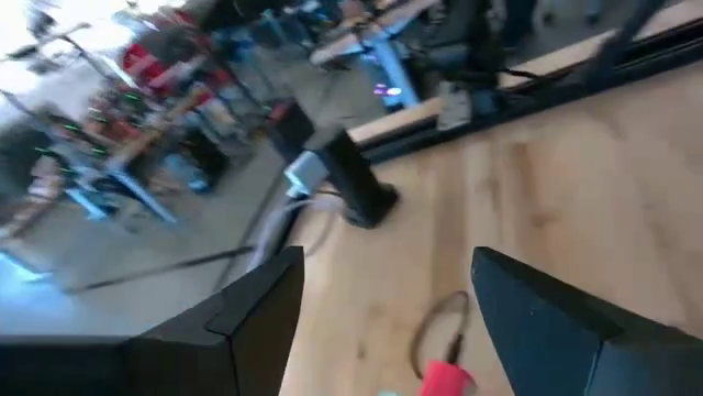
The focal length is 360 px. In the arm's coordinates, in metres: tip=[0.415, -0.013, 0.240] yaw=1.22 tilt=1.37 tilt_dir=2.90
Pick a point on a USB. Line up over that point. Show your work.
USB: at (449, 378)
Spot straight below the gripper: below the picture
Gap right in the picture ≈ -0.031 m
Gap up in the picture ≈ 0.064 m
Picture right, in the arm's axes = (cos(yaw), sin(yaw)) = (cos(1.22), sin(1.22)) = (0.344, 0.939)
Picture up, in the arm's axes = (-sin(yaw), cos(yaw)) = (-0.939, 0.344)
Move = gap right × picture right + gap up × picture up = -0.031 × (0.344, 0.939) + 0.064 × (-0.939, 0.344) = (-0.071, -0.007) m
New position = tip + move = (0.415, -0.013) + (-0.071, -0.007) = (0.344, -0.020) m
Distance to move = √((-0.071)² + (-0.007)²) = 0.071 m
Lined up already (within 0.02 m)? 0.071 ≥ 0.02, so no
